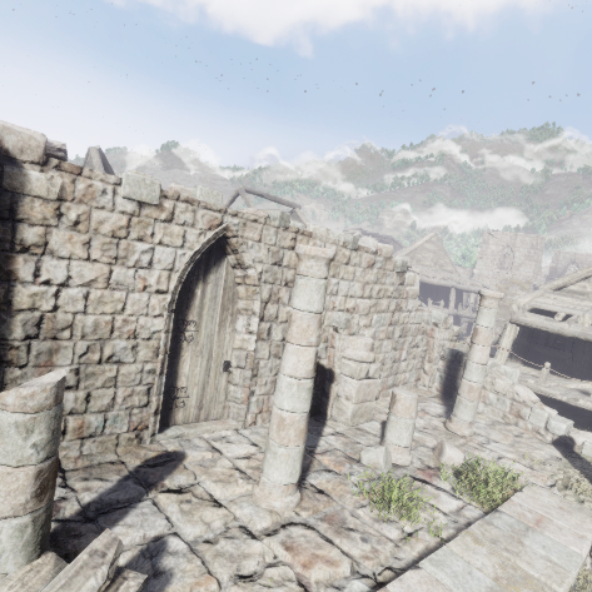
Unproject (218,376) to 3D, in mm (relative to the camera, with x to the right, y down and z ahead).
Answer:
(-1649, 1695, 8496)

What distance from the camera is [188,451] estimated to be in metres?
7.34

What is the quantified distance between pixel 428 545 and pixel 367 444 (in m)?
3.38

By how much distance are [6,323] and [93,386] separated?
1631 millimetres

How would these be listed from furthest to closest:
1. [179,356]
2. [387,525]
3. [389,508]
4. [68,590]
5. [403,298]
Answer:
[403,298] → [179,356] → [389,508] → [387,525] → [68,590]

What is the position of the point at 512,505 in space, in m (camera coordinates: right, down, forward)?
(3.78, 3.65, 7.09)

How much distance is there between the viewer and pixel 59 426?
12.9 ft

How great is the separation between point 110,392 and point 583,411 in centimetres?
1608

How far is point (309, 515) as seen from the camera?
19.9 feet

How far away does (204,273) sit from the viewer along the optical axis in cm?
790

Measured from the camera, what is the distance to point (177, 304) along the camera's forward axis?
24.9 feet

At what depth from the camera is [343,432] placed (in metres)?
9.75

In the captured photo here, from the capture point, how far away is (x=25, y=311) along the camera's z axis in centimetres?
572

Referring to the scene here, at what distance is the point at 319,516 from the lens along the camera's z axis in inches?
239

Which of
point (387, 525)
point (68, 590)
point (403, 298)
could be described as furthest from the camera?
point (403, 298)

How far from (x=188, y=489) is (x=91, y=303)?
326cm

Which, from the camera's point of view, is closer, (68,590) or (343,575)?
(68,590)

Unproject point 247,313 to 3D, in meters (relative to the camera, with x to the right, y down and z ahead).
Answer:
(-1.05, 0.37, 8.53)

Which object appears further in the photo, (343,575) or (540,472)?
(540,472)

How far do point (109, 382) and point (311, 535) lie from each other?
13.1 ft

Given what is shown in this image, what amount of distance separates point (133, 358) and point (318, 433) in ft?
15.2

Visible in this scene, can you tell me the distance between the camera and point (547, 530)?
6.49m
